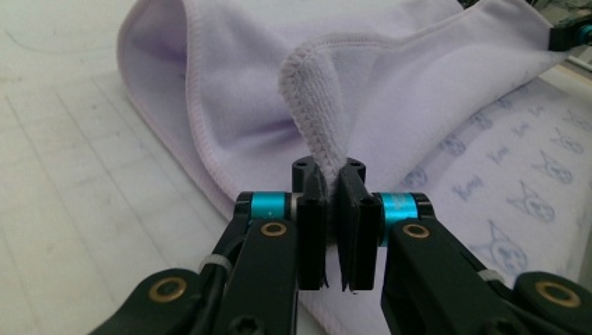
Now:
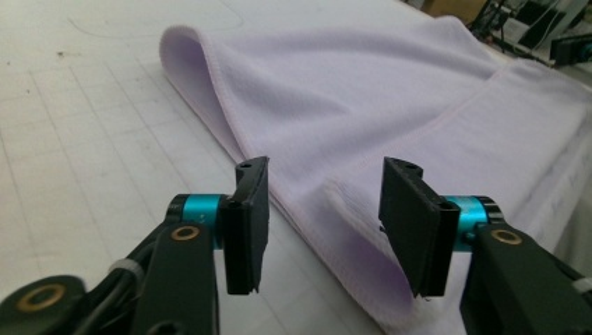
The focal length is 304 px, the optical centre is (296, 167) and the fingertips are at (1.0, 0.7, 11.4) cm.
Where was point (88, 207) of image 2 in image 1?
[29, 301]
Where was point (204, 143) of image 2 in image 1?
[179, 186]
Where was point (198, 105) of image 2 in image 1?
[169, 136]
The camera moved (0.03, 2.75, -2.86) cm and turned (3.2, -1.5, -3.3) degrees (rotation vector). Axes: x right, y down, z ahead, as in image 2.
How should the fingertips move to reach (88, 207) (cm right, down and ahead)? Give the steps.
Same point in image 1: (29, 301)
Lens distortion: small
Corrected for the turn = (29, 301) rotated by (-3.2, 1.5, 3.3) degrees = (29, 303)
Parallax in y = 303 − 207 = 96 px
Pixels from centre = 303 − 167 = 136 px
Depth = (focal length × move down − pixels from centre × move ahead) / parallax = (304 × 2.75 − 136 × (-2.86)) / 96 = (836 − (-388.96)) / 96 = 1224.96 / 96 = 12.8 cm
Right of the camera = (x − centre x) × depth / focal length = (88 − 296) × 12.8 / 304 = -8.8 cm
Down from the camera = (y − centre y) × depth / focal length = (207 − 167) × 12.8 / 304 = 1.7 cm
Offset = (right, down, depth) − fingertips = (-8.8, 1.7, 12.8) − (1.0, 0.7, 11.4) = (-9.8, 1.0, 1.4) cm
Would the fingertips close on that exact spot? no
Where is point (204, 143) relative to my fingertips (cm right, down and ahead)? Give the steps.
Same point in image 1: (179, 186)
Lens distortion: small
Corrected for the turn = (179, 186) rotated by (-3.2, 1.5, 3.3) degrees = (186, 196)
Parallax in y = 196 − 143 = 53 px
Pixels from centre = 196 − 167 = 29 px
Depth = (focal length × move down − pixels from centre × move ahead) / parallax = (304 × 2.75 − 29 × (-2.86)) / 53 = (836 − (-82.94)) / 53 = 918.94 / 53 = 17.3 cm
Right of the camera = (x − centre x) × depth / focal length = (204 − 296) × 17.3 / 304 = -5.2 cm
Down from the camera = (y − centre y) × depth / focal length = (143 − 167) × 17.3 / 304 = -1.4 cm
Offset = (right, down, depth) − fingertips = (-5.2, -1.4, 17.3) − (1.0, 0.7, 11.4) = (-6.2, -2.1, 5.9) cm
Would the fingertips close on that exact spot? no
